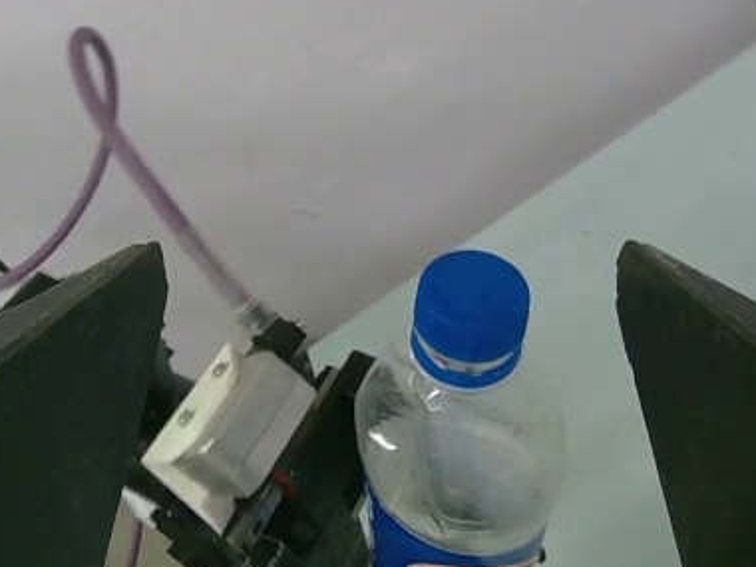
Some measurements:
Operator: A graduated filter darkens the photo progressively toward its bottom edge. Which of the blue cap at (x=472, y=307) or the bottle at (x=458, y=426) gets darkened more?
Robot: the bottle
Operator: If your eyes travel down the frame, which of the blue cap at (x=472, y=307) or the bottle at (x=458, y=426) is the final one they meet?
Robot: the bottle
